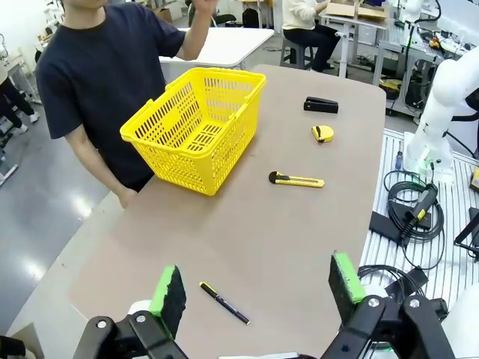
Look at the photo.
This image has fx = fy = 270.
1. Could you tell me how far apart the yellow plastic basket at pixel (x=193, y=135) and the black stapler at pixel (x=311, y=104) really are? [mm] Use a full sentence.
The yellow plastic basket at pixel (x=193, y=135) and the black stapler at pixel (x=311, y=104) are 412 mm apart.
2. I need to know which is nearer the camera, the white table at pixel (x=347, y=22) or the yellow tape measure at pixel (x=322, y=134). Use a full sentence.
Of the white table at pixel (x=347, y=22) and the yellow tape measure at pixel (x=322, y=134), the one in front from the camera's view is the yellow tape measure.
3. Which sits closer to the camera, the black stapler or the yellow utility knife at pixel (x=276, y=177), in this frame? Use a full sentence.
Of the black stapler and the yellow utility knife at pixel (x=276, y=177), the shallower in depth is the yellow utility knife.
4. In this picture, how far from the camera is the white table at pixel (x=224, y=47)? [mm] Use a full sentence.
Along the camera's viewing axis, the white table at pixel (x=224, y=47) is 1389 mm out.
